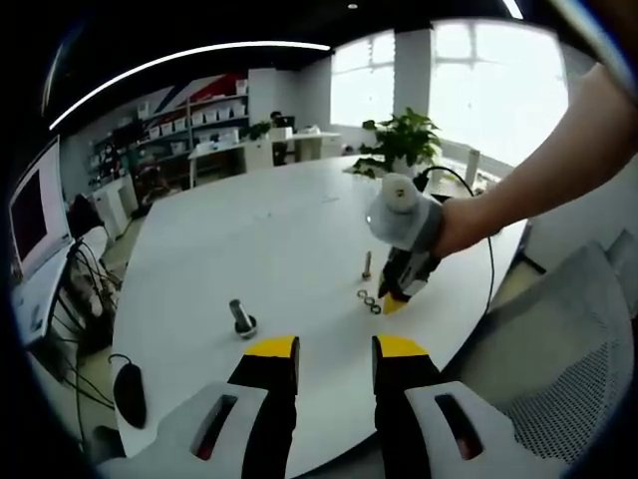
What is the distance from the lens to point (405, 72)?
1.947m

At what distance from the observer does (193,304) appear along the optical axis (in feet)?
1.060

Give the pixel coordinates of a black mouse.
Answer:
(131, 391)

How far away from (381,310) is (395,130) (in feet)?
2.884

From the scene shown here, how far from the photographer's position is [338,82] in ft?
10.339

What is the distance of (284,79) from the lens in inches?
154.68

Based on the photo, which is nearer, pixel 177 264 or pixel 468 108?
pixel 177 264

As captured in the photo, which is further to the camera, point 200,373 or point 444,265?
point 444,265

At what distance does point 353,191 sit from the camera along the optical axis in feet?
2.629

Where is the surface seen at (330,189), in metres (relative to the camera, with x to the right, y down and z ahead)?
(-0.006, -0.220, 0.816)

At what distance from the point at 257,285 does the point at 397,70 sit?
3095 mm

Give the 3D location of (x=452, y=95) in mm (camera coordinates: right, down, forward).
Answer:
(1413, -1758, 1715)

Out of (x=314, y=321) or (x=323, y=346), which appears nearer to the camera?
(x=323, y=346)

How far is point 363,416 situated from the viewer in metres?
0.191

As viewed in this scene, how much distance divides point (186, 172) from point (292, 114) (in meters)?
2.931

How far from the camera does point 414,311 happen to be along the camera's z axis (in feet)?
1.072

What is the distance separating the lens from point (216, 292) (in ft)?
1.162

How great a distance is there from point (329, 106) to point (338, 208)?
3.969m
